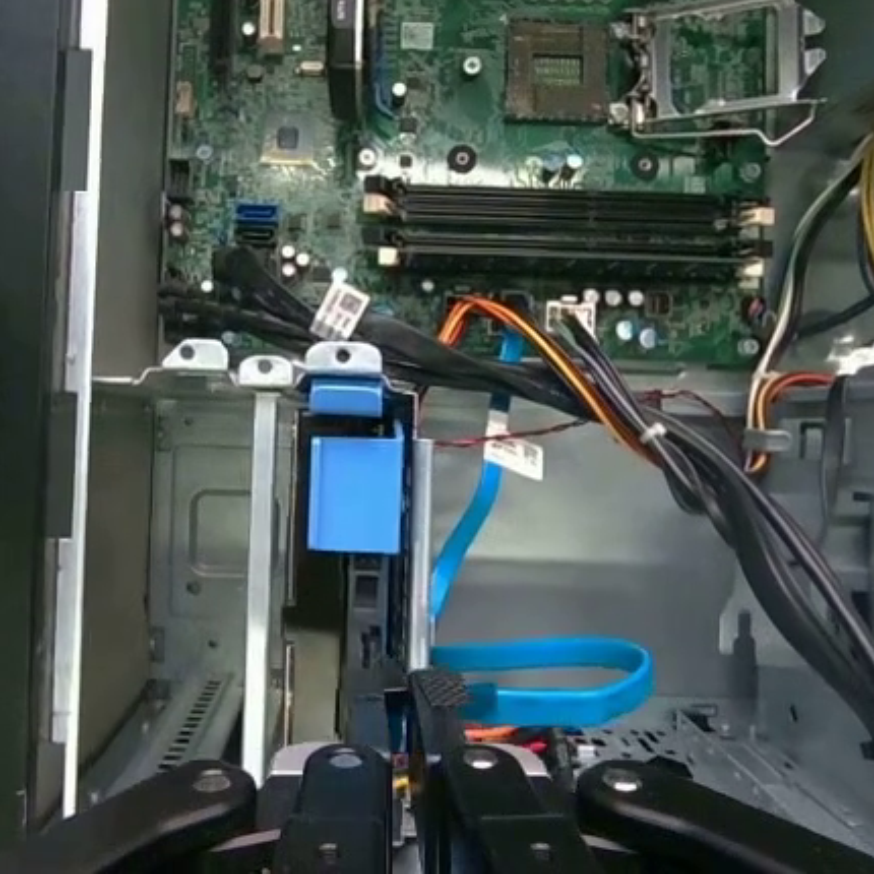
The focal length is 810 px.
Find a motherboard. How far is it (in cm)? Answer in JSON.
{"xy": [413, 76], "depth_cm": 33.0}
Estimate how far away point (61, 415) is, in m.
0.174
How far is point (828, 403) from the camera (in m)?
0.264
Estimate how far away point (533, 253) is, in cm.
30.2
